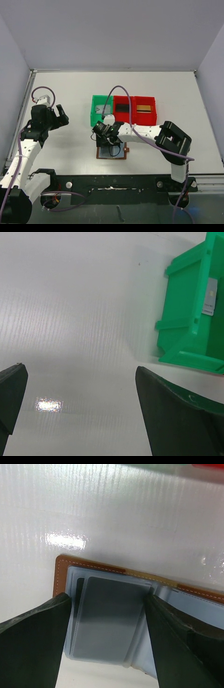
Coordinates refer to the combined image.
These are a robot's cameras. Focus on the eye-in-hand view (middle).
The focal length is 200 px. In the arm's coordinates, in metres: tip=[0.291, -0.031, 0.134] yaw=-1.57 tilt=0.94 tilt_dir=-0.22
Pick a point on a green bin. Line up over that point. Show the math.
Green bin: pixel (185, 310)
Going straight down, the gripper lands at: (57, 359)
Error right in the picture ≈ 0.158 m
Error up in the picture ≈ 0.067 m
Picture right, in the arm's axes = (cos(yaw), sin(yaw)) = (cos(-1.57), sin(-1.57)) = (0.001, -1.000)
Picture up, in the arm's axes = (-sin(yaw), cos(yaw)) = (1.000, 0.001)
Move = error right × picture right + error up × picture up = 0.158 × (0.001, -1.000) + 0.067 × (1.000, 0.001) = (0.067, -0.158) m
New position = tip + move = (0.291, -0.031) + (0.067, -0.158) = (0.358, -0.189) m
Distance to move = √(0.067² + (-0.158)²) = 0.172 m
Already lined up (within 0.02 m)? 0.172 ≥ 0.02, so no
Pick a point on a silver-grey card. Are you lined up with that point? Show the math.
Silver-grey card: pixel (211, 297)
Going straight down, the gripper lands at: (57, 359)
Error right in the picture ≈ 0.258 m
Error up in the picture ≈ 0.105 m
Picture right, in the arm's axes = (cos(yaw), sin(yaw)) = (cos(-1.57), sin(-1.57)) = (0.001, -1.000)
Picture up, in the arm's axes = (-sin(yaw), cos(yaw)) = (1.000, 0.001)
Move = error right × picture right + error up × picture up = 0.258 × (0.001, -1.000) + 0.105 × (1.000, 0.001) = (0.105, -0.258) m
New position = tip + move = (0.291, -0.031) + (0.105, -0.258) = (0.396, -0.289) m
Distance to move = √(0.105² + (-0.258)²) = 0.279 m
Lined up (within 0.02 m)? 0.279 ≥ 0.02, so no
